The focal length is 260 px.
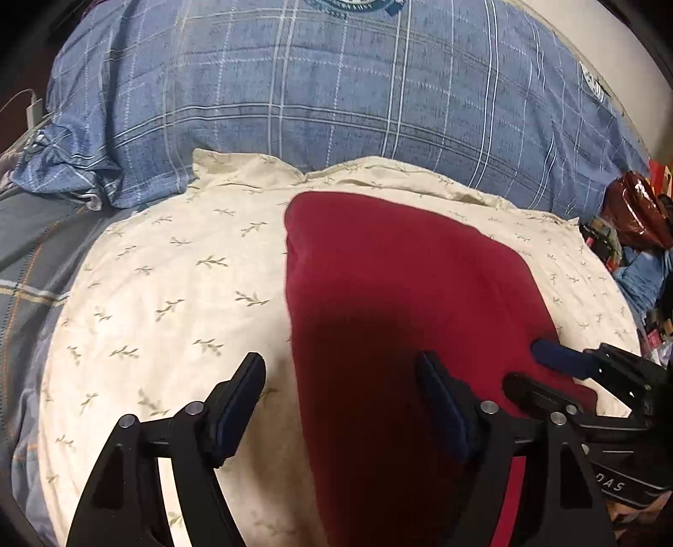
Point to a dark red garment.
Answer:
(403, 303)

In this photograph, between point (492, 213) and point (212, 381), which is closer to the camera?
point (212, 381)

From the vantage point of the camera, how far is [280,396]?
13.8cm

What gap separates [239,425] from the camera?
0.077 meters

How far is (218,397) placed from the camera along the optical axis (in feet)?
0.256

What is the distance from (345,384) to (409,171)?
304 millimetres

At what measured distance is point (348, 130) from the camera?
29.5cm

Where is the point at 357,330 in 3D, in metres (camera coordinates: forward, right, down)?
(0.121, 0.009, 0.021)

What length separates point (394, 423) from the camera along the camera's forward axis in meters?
0.099

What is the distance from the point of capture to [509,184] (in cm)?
35.1

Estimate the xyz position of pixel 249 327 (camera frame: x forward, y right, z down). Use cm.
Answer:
(17.0, -6.0, 2.9)

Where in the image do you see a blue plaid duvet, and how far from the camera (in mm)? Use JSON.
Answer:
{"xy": [336, 97], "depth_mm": 270}

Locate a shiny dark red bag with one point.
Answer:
(639, 210)

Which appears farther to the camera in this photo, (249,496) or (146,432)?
(249,496)

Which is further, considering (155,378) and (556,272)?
(556,272)

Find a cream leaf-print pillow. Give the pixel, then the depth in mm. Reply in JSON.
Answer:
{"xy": [168, 303], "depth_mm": 172}

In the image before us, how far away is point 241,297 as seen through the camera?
0.604 ft

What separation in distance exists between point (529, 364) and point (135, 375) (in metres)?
0.268

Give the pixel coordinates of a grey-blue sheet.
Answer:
[38,253]

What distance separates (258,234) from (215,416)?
18.5 centimetres

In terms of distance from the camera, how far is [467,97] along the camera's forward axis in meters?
0.273

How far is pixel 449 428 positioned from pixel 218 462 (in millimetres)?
74
